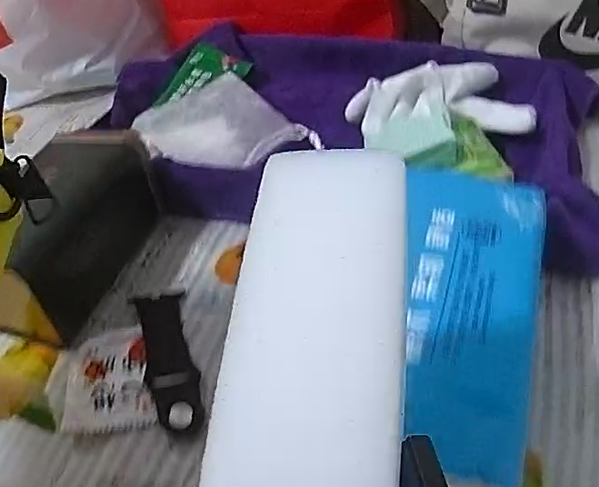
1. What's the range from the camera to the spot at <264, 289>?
3.8 in
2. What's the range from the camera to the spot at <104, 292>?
12.2 in
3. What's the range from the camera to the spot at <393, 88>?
14.7 in
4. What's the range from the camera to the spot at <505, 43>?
16.3 in
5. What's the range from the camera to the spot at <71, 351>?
11.2 in
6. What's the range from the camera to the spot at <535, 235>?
8.7 in
